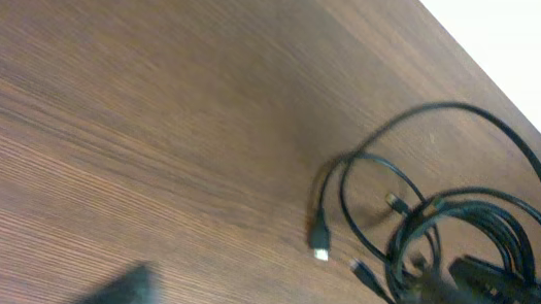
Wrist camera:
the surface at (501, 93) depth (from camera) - 612 mm
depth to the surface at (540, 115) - 637 mm
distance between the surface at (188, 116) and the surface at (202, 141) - 25 mm
